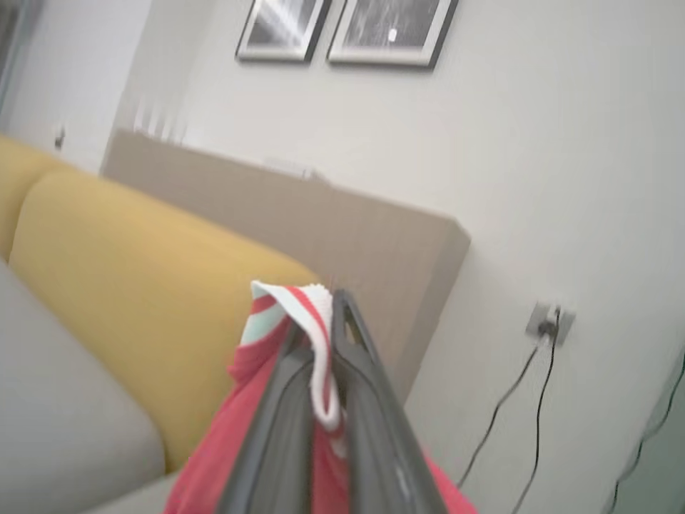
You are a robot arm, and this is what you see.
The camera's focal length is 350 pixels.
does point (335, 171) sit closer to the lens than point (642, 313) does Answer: No
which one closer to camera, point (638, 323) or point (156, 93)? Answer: Point (638, 323)
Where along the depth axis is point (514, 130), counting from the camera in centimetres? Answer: Approximately 94.9 centimeters
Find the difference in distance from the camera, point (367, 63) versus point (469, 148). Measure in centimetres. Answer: Approximately 19.9 centimeters
